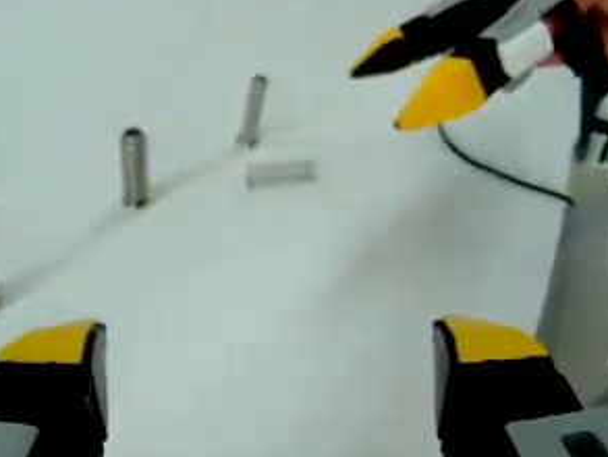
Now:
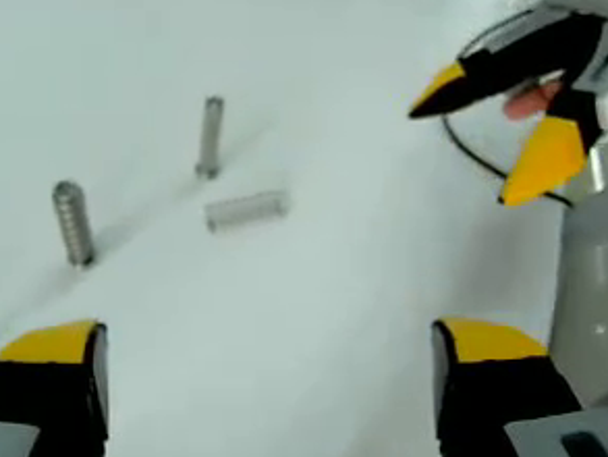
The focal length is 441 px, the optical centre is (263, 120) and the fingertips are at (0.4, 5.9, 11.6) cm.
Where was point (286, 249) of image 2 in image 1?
[314, 213]
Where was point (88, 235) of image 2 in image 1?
[145, 178]
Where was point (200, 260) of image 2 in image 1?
[237, 216]
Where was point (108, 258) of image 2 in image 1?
[160, 202]
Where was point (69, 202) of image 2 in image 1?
[135, 145]
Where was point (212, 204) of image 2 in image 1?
[252, 165]
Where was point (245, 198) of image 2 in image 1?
[281, 164]
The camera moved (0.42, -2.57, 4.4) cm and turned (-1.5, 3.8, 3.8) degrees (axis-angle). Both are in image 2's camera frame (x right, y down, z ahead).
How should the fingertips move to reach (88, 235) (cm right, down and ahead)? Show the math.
Same point in image 1: (145, 178)
Lens distortion: too large to triangulate
Depth ≈ 21.3 cm
Right of the camera ≈ -9.2 cm
Down from the camera ≈ 6.1 cm
Offset = (right, down, depth) - fingertips = (-9.2, 6.1, 21.3) - (0.4, 5.9, 11.6) = (-9.6, 0.2, 9.7) cm
Between the fingers? no
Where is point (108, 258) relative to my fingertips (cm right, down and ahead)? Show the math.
Same point in image 1: (160, 202)
Lens distortion: too large to triangulate
Depth ≈ 22.9 cm
Right of the camera ≈ -8.7 cm
Down from the camera ≈ 7.8 cm
Offset = (right, down, depth) - fingertips = (-8.7, 7.8, 22.9) - (0.4, 5.9, 11.6) = (-9.1, 1.9, 11.3) cm
Between the fingers? no
